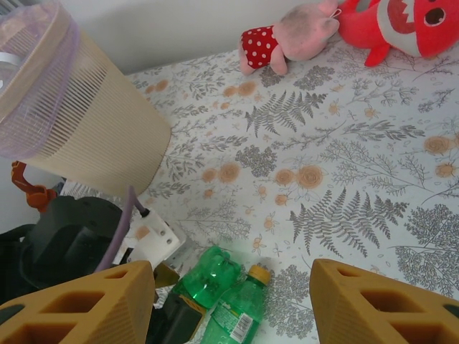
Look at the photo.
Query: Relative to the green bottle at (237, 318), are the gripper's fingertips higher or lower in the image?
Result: Higher.
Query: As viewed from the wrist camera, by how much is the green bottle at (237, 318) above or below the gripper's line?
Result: 9.6 inches down.
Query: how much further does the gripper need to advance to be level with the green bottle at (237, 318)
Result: About 6.4 inches.
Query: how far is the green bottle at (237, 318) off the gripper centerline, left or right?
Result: 0.3 inches right.
